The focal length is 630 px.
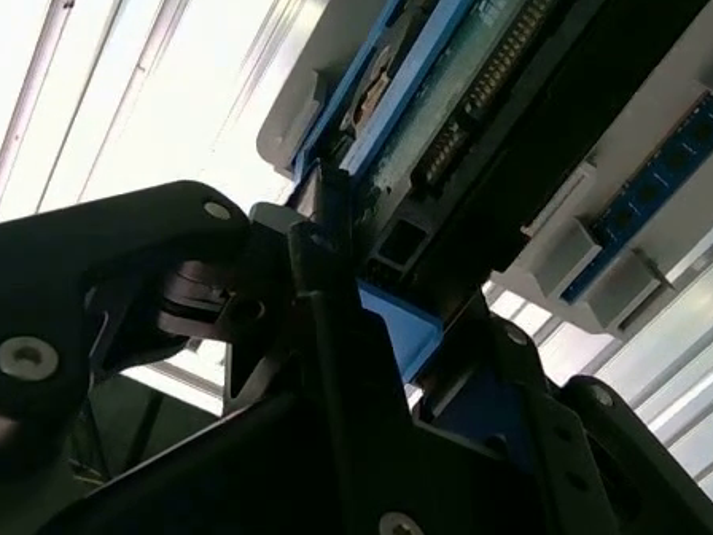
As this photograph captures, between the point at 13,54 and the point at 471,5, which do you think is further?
the point at 13,54

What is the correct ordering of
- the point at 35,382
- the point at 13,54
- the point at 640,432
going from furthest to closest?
the point at 13,54 → the point at 640,432 → the point at 35,382

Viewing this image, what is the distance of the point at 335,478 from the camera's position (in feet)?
0.234

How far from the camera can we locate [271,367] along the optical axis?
10.2 cm

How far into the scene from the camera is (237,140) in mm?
287

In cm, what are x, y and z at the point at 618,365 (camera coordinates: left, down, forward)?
(-14.7, 5.5, 35.8)

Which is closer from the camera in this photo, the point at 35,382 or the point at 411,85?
the point at 35,382

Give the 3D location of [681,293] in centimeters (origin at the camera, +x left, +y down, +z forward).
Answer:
(-17.1, 1.4, 33.3)

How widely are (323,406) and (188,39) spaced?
226 millimetres

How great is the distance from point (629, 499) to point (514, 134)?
65 millimetres

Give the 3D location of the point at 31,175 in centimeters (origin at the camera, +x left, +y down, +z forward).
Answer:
(15.6, -4.4, 29.6)

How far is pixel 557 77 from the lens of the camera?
0.103 m

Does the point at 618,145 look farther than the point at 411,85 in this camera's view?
Yes

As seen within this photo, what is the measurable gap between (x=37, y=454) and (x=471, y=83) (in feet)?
0.289

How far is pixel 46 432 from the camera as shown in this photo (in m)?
0.066

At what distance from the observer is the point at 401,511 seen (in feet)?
0.231

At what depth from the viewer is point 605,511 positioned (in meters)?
0.087

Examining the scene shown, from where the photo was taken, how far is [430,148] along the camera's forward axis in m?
0.117

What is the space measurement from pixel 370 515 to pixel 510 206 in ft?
0.214

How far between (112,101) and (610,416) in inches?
9.66

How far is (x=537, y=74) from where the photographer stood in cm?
10.4

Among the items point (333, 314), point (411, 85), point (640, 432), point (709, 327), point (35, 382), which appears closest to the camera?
point (35, 382)
